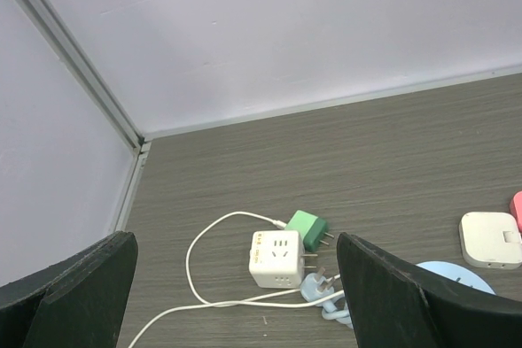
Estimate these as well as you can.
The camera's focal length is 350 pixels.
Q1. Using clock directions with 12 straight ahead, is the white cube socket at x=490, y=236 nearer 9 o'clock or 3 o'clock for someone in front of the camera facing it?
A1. 9 o'clock

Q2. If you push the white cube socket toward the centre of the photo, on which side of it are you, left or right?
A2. right

